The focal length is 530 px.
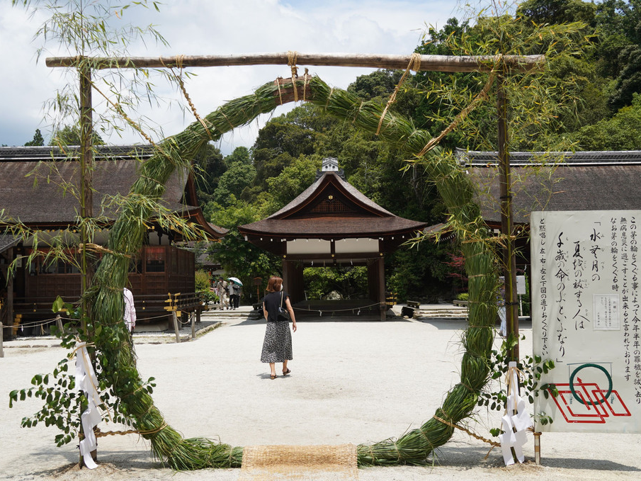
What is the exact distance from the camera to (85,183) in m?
4.11

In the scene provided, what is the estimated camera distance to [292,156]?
36.8 metres

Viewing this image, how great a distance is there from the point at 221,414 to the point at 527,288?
68.9 feet

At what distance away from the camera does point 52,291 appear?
14.4 metres

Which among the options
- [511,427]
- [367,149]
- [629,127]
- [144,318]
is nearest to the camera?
[511,427]

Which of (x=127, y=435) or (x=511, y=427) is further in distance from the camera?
(x=127, y=435)

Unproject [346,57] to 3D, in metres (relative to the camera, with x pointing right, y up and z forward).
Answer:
(0.20, 1.40, 4.08)

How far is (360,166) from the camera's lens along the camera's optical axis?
2964 centimetres

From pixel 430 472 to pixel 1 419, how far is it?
4.45 m

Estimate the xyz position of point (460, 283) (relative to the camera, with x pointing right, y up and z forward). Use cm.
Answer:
(647, -199, 2454)

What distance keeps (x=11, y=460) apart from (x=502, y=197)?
4317mm

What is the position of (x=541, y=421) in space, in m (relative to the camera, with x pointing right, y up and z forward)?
(1.57, -1.28, 3.77)

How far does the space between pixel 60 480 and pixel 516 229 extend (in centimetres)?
374

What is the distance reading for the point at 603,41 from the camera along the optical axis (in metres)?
29.7

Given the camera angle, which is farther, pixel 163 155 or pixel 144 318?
pixel 144 318

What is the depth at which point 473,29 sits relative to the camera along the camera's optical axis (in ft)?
13.8

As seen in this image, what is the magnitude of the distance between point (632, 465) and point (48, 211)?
14.4 m

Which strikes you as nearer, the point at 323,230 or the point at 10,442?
the point at 10,442

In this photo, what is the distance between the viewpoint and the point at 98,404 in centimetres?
396

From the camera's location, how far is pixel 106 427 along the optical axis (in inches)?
205

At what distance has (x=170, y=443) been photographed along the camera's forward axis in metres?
3.94

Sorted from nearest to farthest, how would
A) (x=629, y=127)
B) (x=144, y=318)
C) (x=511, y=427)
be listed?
1. (x=511, y=427)
2. (x=144, y=318)
3. (x=629, y=127)

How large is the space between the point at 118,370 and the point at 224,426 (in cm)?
149
